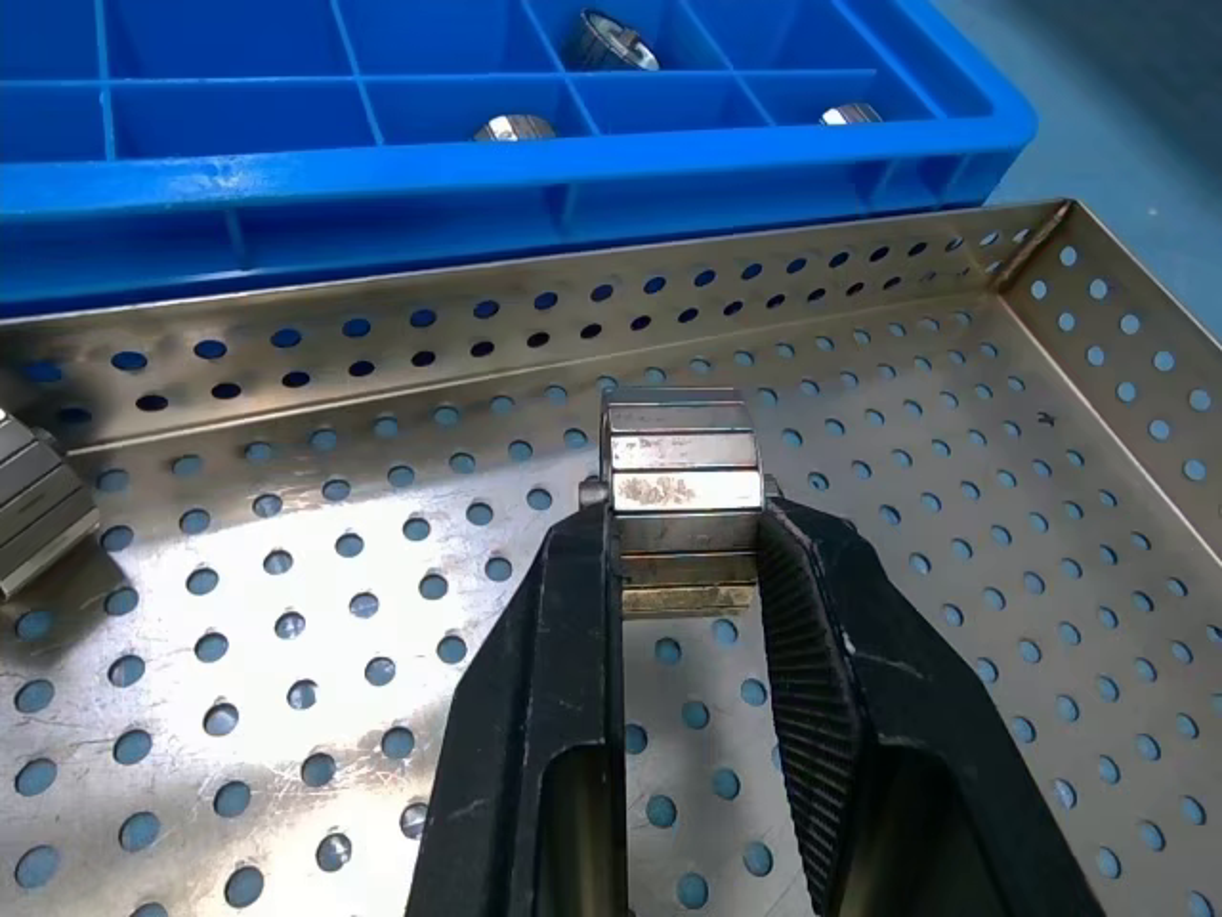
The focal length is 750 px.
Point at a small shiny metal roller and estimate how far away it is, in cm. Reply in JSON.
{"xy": [537, 125], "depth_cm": 19.5}
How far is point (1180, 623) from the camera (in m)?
0.194
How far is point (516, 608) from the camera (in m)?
0.075
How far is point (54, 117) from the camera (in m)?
0.166
